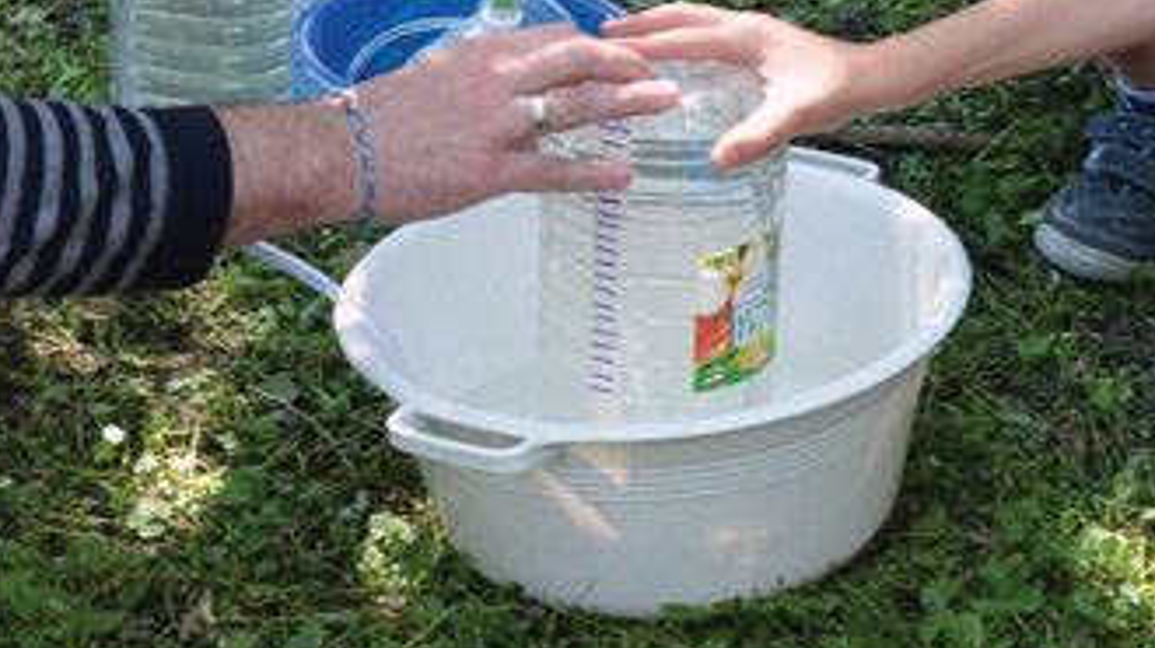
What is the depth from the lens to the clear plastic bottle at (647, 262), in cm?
237.9
